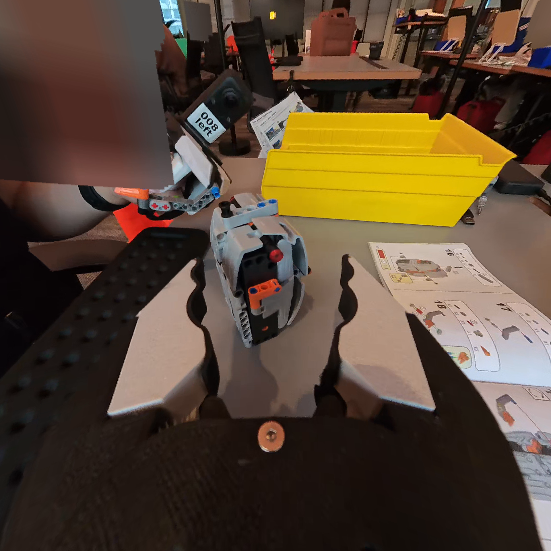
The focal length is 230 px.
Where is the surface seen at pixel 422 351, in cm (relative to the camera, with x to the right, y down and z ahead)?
(4.7, 2.4, 7.3)

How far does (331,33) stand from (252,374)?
2.765m

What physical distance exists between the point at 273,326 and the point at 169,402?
0.487 ft

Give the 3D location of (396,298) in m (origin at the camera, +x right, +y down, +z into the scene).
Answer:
(0.122, 0.023, 0.234)

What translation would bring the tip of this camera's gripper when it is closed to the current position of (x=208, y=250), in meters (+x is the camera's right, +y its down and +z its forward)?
(-0.090, -0.021, 0.162)

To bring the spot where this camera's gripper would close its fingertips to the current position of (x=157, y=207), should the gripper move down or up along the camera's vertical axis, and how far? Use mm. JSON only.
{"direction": "up", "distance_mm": 42}

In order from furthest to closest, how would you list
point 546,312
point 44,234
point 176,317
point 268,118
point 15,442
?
point 268,118 → point 44,234 → point 546,312 → point 15,442 → point 176,317

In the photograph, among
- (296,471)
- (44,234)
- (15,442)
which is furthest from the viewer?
(44,234)

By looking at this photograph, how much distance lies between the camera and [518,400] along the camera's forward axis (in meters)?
0.169

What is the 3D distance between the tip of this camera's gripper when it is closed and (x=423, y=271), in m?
0.212

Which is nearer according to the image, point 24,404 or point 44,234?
point 24,404

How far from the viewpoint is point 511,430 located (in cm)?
15.5

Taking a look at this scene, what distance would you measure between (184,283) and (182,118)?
27.9cm

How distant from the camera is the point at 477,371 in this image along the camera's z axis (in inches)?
7.24

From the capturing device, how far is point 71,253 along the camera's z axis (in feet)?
1.505

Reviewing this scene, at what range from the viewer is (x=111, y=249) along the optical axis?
0.464m

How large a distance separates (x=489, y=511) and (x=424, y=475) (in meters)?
0.013

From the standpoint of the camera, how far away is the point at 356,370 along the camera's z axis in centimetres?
6.8

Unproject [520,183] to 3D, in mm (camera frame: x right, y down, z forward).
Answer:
(410, -155, 387)

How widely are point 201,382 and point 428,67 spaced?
552.0cm

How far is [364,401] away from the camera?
65mm

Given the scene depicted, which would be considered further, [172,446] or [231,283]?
[231,283]

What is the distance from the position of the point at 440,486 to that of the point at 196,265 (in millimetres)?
114

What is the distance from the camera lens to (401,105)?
4.088 meters

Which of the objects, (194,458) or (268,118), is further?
(268,118)

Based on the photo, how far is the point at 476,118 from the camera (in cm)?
270.4

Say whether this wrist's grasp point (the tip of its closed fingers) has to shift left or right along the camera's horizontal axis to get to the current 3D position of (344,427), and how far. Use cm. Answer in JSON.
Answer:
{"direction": "right", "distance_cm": 1.7}
